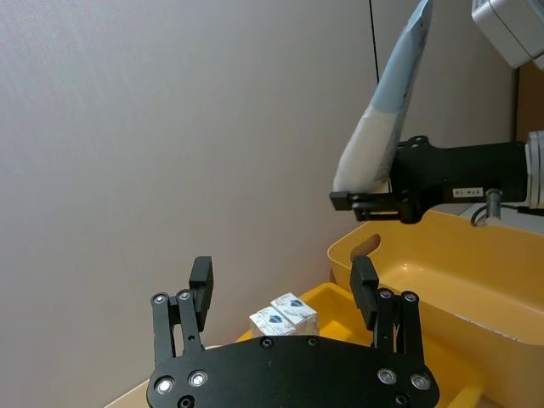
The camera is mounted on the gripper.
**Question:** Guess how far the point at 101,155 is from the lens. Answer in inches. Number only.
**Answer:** 13.2

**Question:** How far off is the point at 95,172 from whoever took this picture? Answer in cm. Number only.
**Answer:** 33.5

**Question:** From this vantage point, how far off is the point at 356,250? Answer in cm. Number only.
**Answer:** 57.7

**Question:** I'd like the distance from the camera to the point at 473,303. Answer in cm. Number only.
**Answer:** 51.0

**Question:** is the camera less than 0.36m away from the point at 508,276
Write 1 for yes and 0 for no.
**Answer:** 0

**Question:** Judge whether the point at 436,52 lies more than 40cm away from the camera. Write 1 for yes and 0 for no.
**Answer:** 1

